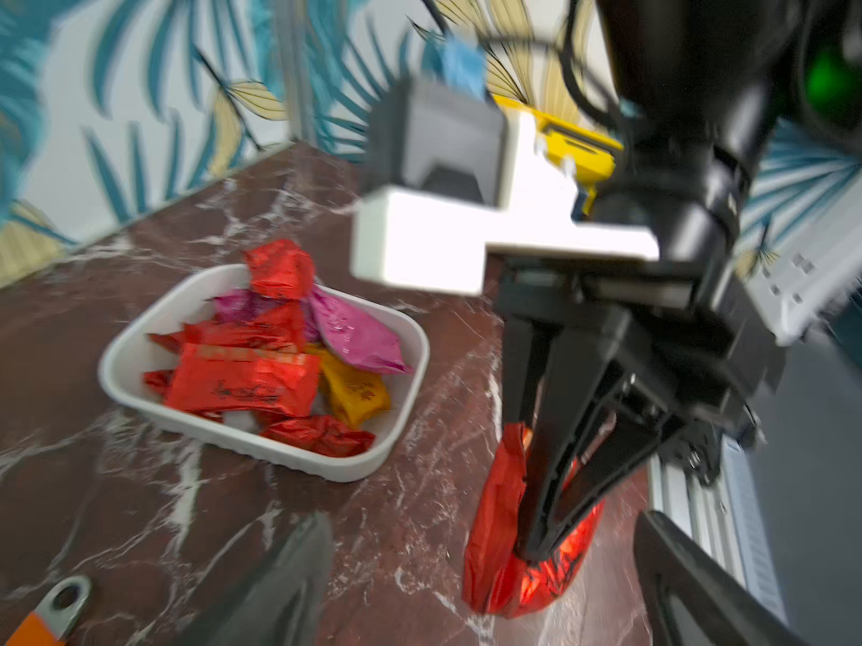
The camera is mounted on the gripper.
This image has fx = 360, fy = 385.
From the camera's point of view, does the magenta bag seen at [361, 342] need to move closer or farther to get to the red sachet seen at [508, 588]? closer
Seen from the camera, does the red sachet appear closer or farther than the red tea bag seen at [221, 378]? closer
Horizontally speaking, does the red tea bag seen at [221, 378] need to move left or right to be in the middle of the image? right
